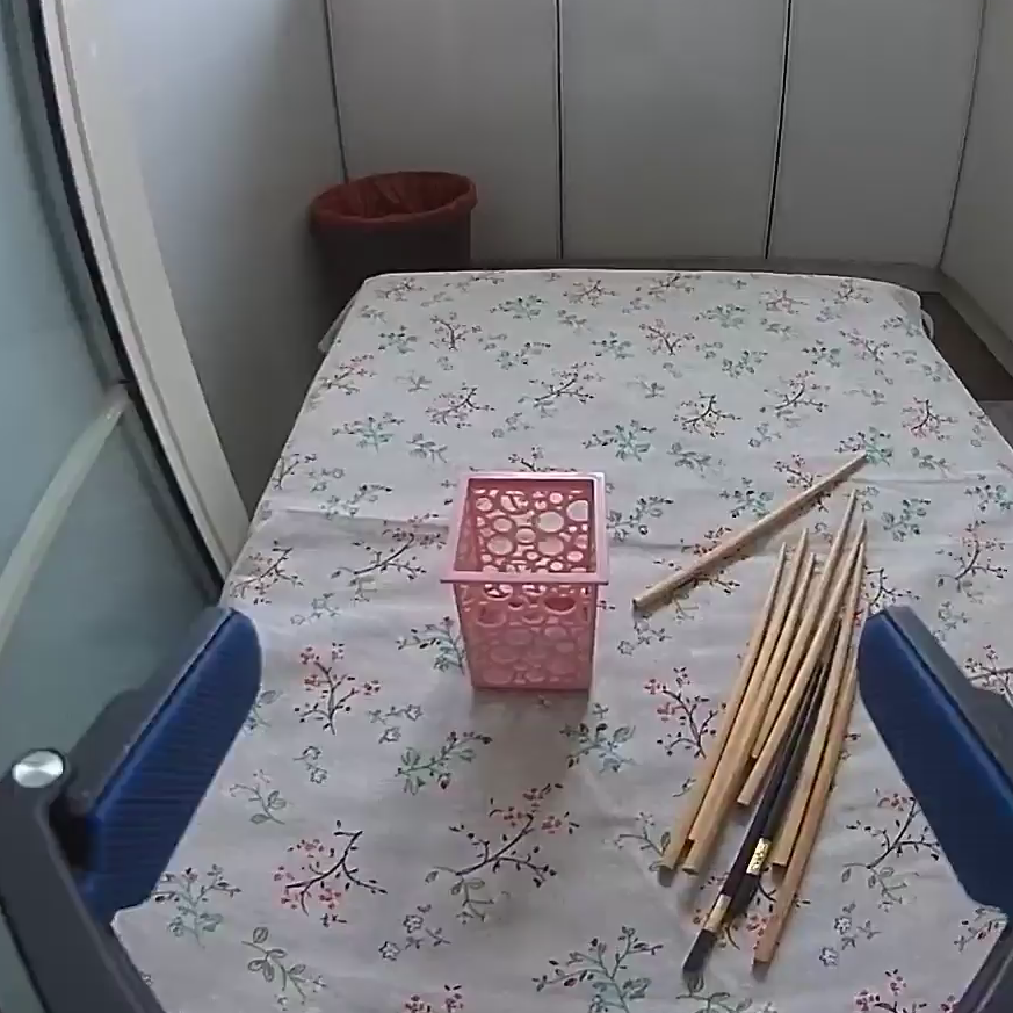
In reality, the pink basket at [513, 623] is 7 cm wide.
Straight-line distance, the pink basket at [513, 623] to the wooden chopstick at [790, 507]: 24 cm.
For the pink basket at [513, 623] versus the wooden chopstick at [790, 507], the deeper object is the wooden chopstick.
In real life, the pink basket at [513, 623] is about 12 cm long.
